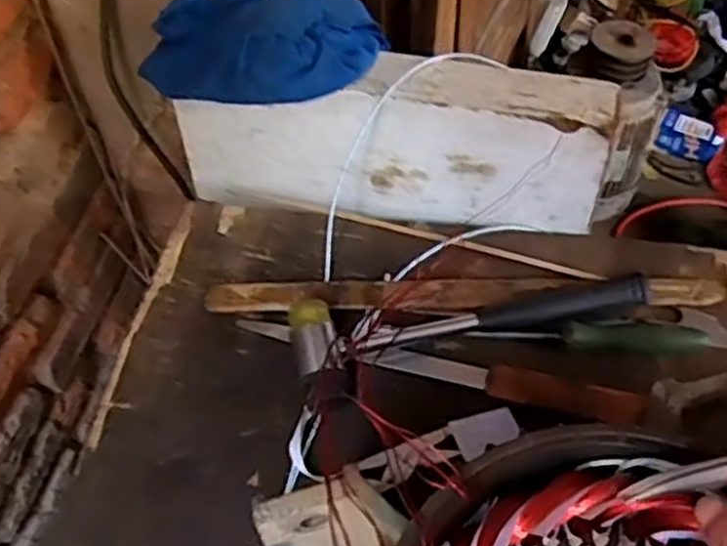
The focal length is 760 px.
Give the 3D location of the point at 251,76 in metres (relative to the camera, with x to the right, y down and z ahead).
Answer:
(-0.086, -0.150, 0.584)

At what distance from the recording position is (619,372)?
541mm

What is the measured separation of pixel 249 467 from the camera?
523 mm

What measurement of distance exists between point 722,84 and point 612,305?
1.338 meters

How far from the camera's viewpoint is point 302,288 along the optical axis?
1.949ft

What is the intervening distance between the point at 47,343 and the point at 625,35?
3.445 ft

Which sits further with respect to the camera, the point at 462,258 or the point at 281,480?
the point at 462,258

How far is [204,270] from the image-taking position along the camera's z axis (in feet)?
2.023

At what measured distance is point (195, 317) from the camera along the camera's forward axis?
59.1 cm

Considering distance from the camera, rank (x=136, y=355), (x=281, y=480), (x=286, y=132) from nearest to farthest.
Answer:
1. (x=281, y=480)
2. (x=136, y=355)
3. (x=286, y=132)

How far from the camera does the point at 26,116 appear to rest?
0.707 meters

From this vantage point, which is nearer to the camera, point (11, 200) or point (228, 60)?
point (228, 60)

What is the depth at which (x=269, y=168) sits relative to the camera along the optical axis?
0.672 metres

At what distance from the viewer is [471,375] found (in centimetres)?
55.0

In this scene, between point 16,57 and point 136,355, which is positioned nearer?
point 136,355

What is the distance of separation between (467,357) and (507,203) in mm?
145

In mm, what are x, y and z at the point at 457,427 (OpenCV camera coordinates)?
(65, 106, 527)

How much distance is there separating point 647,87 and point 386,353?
0.978m

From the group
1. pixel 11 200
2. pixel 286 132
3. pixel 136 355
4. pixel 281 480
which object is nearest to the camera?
pixel 281 480

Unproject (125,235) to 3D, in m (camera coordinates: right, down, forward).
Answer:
(-0.283, -0.044, 0.914)

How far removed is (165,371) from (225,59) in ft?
0.783

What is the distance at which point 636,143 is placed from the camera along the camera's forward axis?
1.398 m

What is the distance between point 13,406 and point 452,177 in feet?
1.565
